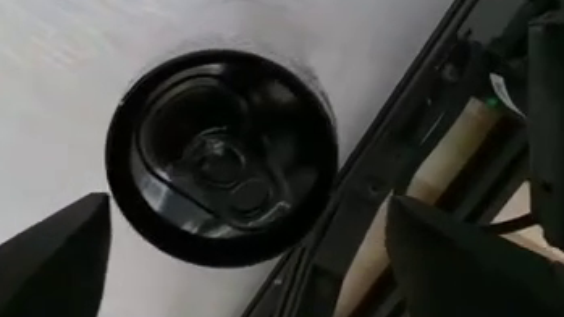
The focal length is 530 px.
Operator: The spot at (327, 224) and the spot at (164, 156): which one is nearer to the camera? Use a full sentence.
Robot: In the comparison between the spot at (327, 224) and the spot at (164, 156), the closer to the camera is the spot at (164, 156).
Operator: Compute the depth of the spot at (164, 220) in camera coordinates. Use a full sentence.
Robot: From where the picture was taken, the spot at (164, 220) is about 5.0 in away.
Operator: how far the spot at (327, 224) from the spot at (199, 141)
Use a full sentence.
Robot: The real-world distance between the spot at (327, 224) and the spot at (199, 141) is approximately 6.3 in.
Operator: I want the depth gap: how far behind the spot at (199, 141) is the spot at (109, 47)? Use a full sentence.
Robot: Along the depth axis, the spot at (109, 47) lies beyond the spot at (199, 141) by 5.6 in.
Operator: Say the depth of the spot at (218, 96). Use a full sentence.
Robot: From the lens, the spot at (218, 96) is about 4.7 in away.
